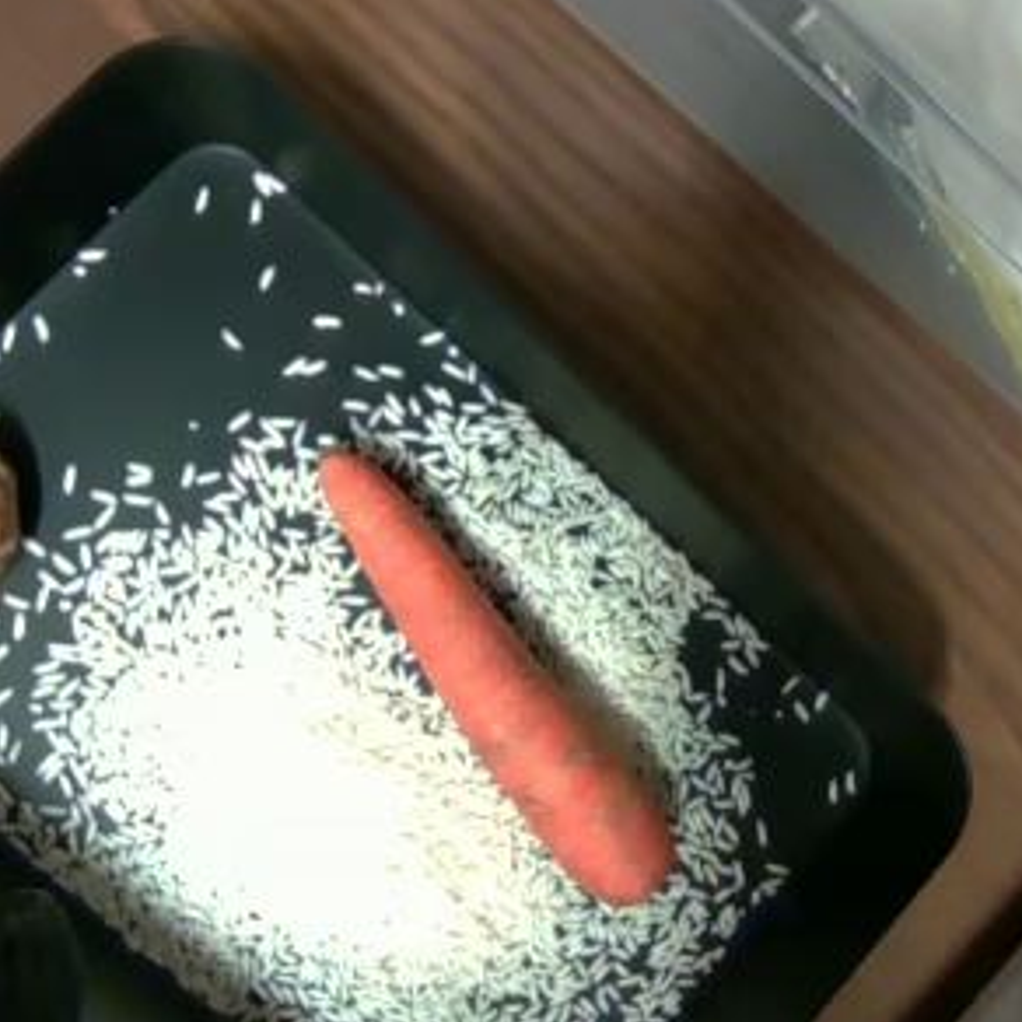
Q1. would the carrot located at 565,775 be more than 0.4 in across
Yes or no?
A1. yes

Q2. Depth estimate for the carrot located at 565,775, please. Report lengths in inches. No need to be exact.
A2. around 11 in

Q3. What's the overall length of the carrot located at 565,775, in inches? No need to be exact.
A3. around 5 in

